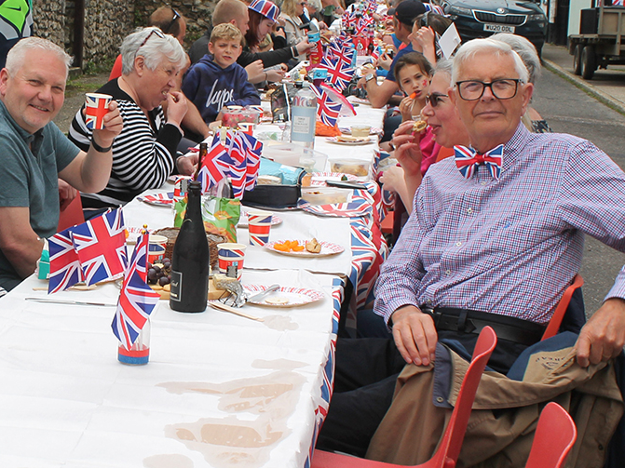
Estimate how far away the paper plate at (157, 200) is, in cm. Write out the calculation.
Edge pixels: (137, 198), (174, 200)
Real span ≈ 16.8 cm
Span in the image = √((174 − 137)² + (200 − 198)²) = 37 px
Focal length ≈ 840 px
Depth = focal length × real span / span in the image = 840 × 16.8 / 37 = 381.4 cm
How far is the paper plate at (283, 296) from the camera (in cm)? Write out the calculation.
Edge pixels: (243, 289), (324, 295)
Real span ≈ 24.9 cm
Span in the image = √((324 − 243)² + (295 − 289)²) = 81 px
Depth = focal length × real span / span in the image = 840 × 24.9 / 81 = 258.2 cm
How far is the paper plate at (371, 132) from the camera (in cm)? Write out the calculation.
Edge pixels: (339, 130), (382, 130)
Real span ≈ 31.2 cm
Span in the image = 382 − 339 = 43 px
Depth = focal length × real span / span in the image = 840 × 31.2 / 43 = 609.5 cm
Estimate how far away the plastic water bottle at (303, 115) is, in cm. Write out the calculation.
Edge pixels: (309, 88), (305, 146)
Real span ≈ 34.2 cm
Span in the image = √((309 − 305)² + (146 − 88)²) = 58 px
Depth = focal length × real span / span in the image = 840 × 34.2 / 58 = 495.3 cm
